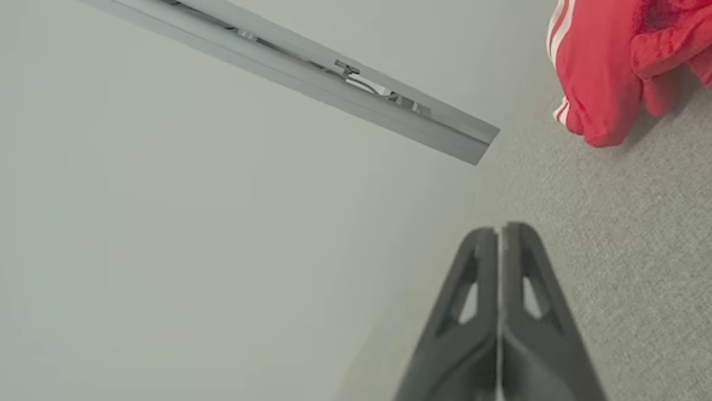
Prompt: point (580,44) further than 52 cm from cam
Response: No

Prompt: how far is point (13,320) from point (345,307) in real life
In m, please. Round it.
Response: 0.58 m or so.

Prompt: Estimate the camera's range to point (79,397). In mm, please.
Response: About 1324 mm.

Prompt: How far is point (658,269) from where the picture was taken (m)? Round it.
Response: About 0.25 m.

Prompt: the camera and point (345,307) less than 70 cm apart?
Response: No

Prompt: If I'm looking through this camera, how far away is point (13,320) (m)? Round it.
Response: 1.20 m from the camera.

